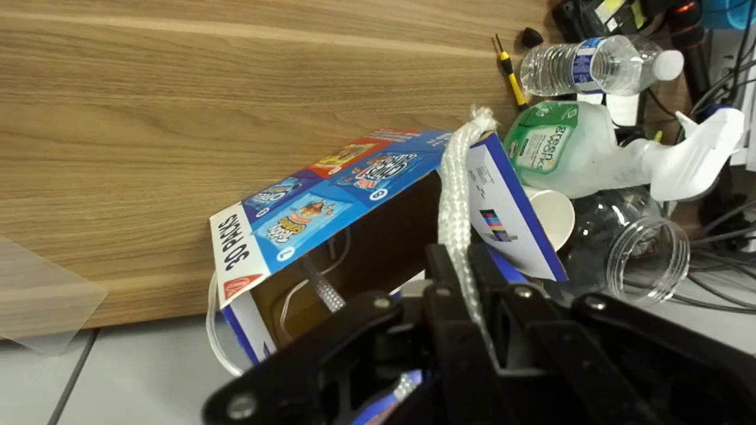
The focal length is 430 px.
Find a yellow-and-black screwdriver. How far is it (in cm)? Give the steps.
Pixel: (505, 59)
Edge pixels: (495, 36), (525, 110)
Span in pixels = sqrt((525 - 495)^2 + (110 - 36)^2) = 80 px
Physical span: about 10.3 cm
Depth = focal length * physical span / span in pixels = 430 * 10.3 / 80 = 55.4 cm
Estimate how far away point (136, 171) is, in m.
0.45
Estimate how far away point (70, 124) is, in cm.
42.1
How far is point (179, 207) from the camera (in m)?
0.47
